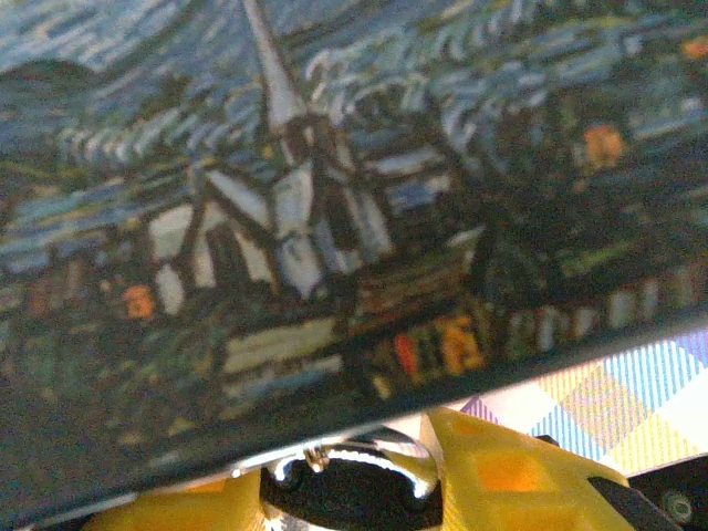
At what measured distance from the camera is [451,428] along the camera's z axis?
0.079 meters

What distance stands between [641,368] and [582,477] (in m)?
0.673

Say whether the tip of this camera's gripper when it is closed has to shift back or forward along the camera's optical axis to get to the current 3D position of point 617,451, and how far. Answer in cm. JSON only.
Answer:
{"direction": "forward", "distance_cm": 50.5}

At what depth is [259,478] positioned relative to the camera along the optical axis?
6.6 cm

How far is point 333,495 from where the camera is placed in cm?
7.4

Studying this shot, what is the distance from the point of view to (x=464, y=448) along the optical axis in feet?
0.233

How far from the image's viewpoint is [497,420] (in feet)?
2.339

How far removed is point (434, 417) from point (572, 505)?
29 millimetres

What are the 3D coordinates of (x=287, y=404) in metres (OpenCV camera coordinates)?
(-0.008, 0.018, 0.057)

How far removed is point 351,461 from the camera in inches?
2.92

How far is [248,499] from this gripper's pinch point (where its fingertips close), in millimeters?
37

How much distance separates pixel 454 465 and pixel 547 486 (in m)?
0.013

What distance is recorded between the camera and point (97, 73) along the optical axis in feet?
0.230

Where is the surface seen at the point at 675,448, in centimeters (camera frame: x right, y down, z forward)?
(42.8, 23.7, 56.1)

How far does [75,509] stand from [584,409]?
721 mm

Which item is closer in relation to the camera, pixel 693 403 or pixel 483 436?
pixel 483 436

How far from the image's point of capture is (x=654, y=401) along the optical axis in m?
0.588

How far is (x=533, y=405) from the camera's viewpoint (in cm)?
68.3

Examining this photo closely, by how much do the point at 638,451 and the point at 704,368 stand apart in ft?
0.457

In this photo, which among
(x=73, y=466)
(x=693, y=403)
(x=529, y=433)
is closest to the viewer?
(x=73, y=466)

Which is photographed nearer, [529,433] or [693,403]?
[693,403]

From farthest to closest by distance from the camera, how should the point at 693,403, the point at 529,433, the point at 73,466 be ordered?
1. the point at 529,433
2. the point at 693,403
3. the point at 73,466

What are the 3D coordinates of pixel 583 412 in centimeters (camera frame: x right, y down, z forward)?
(34.9, 21.5, 63.7)

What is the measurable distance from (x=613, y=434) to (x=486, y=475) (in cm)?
67.4

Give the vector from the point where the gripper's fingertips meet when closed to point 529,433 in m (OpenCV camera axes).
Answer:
(0.285, 0.226, 0.585)

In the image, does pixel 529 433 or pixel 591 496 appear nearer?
pixel 591 496

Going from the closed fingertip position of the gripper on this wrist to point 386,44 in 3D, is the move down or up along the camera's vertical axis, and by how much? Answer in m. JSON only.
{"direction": "up", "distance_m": 0.069}
